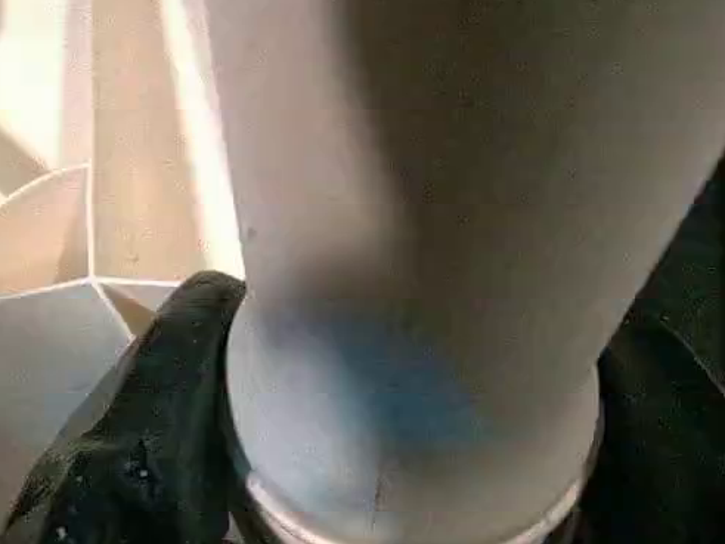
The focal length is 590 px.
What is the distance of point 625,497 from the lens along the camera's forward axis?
0.074 m

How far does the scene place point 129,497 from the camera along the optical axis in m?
0.061

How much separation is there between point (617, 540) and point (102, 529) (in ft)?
0.200

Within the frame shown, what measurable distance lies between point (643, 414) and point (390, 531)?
1.33 inches

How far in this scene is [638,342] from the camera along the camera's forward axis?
7.8 centimetres

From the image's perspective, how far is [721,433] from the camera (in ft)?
0.214

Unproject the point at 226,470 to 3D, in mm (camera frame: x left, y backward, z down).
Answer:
(18, -78, 26)

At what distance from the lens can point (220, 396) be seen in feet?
0.254

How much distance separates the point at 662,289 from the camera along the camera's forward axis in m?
0.154

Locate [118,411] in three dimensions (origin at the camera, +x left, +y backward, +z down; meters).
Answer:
(0.028, -0.067, 0.016)

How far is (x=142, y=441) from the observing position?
0.208 feet

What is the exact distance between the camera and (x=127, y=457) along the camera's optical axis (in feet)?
0.201
